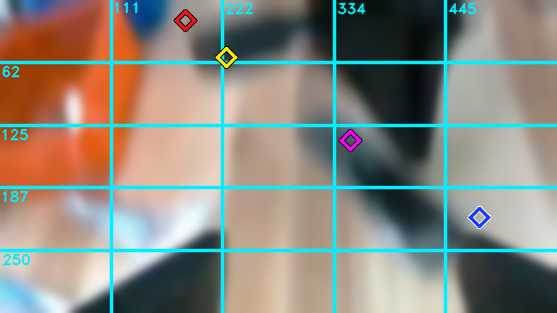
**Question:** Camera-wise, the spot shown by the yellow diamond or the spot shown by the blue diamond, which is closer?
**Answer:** spot shown by the yellow diamond

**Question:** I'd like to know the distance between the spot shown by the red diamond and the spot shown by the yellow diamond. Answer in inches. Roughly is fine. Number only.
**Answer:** 11

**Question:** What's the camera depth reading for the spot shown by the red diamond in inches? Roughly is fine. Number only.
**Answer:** 18

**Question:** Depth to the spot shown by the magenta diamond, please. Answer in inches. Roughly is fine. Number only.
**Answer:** 12

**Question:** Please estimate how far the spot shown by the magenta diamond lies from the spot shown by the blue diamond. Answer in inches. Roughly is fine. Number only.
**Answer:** 4

